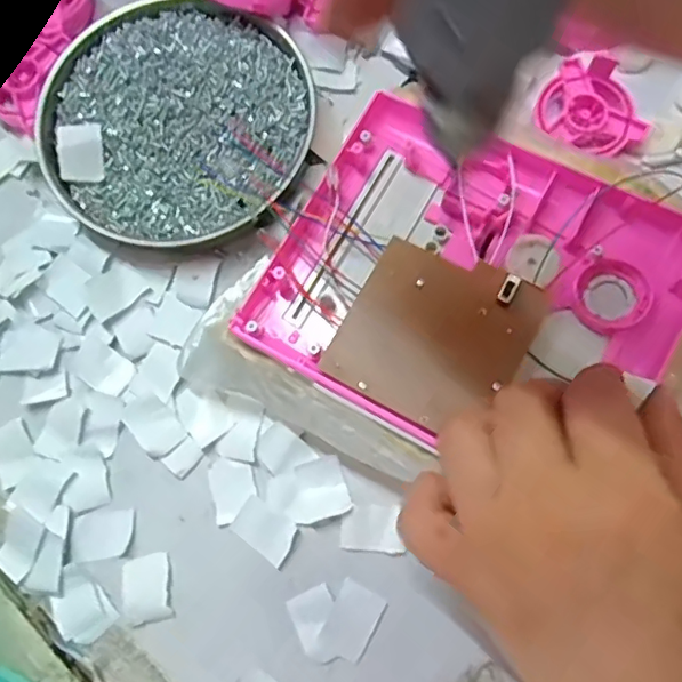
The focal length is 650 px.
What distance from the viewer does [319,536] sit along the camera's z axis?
0.291 meters

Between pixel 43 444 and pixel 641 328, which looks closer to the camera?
pixel 641 328

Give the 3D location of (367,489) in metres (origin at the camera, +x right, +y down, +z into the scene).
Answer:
(0.012, 0.067, 0.293)

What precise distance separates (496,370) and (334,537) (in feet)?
0.342

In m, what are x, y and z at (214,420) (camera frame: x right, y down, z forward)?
(-0.060, 0.038, 0.305)

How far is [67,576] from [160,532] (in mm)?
43

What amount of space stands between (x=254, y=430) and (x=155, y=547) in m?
0.068

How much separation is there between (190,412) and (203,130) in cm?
14.3

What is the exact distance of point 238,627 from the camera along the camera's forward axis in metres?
0.284

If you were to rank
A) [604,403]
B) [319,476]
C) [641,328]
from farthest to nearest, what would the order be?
[319,476], [641,328], [604,403]

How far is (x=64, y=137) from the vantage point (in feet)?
1.065

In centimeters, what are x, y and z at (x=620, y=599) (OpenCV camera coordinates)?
(7.9, 7.3, 18.2)

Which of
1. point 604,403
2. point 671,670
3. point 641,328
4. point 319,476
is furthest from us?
point 319,476

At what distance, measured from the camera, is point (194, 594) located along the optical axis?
0.946 ft

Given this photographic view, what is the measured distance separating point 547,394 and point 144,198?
21.8cm

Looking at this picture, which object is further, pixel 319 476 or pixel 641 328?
pixel 319 476

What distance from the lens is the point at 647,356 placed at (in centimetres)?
26.6

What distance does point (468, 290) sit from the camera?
0.271 meters

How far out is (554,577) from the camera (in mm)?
189

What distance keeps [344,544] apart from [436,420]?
0.245 feet

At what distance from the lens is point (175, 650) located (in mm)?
286

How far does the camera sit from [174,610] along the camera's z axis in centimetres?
28.8
